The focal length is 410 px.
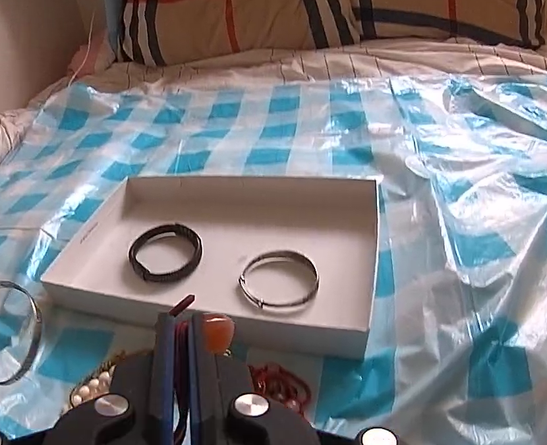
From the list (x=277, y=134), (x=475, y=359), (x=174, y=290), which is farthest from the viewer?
(x=277, y=134)

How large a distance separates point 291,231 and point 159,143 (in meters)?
0.36

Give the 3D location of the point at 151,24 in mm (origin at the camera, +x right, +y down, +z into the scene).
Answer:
(-299, -526, 944)

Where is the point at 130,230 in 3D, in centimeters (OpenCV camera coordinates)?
(-15.9, 0.9, 43.2)

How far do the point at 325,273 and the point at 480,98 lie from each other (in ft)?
1.53

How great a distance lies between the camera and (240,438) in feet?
0.23

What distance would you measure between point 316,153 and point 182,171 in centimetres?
18.5

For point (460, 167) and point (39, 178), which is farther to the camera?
point (39, 178)

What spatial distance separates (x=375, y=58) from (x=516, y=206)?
1.829 ft

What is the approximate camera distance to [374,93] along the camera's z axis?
68.4cm

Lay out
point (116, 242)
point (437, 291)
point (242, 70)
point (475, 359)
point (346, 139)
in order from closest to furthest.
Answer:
point (475, 359), point (437, 291), point (116, 242), point (346, 139), point (242, 70)

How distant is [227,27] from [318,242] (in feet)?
2.45

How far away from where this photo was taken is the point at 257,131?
25.52 inches

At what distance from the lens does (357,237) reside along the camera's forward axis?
0.38 meters

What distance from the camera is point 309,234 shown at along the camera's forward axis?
0.39 metres

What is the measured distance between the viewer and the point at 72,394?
0.26 m

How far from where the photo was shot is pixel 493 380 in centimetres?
22.6

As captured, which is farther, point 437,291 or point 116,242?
point 116,242

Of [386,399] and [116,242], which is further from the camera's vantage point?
[116,242]

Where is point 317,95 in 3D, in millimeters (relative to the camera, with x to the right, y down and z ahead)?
(87, -228, 716)

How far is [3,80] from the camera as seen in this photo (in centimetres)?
89.3

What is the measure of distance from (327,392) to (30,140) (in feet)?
2.52

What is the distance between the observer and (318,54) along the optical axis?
0.86m
